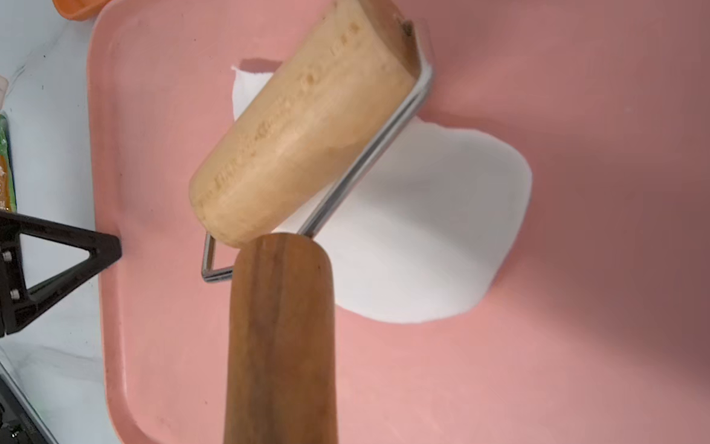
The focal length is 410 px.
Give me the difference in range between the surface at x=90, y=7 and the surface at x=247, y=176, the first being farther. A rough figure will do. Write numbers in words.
ninety-eight millimetres
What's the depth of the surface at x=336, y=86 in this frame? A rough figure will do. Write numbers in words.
one hundred twenty millimetres
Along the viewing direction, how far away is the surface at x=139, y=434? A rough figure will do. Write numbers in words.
two hundred forty-seven millimetres
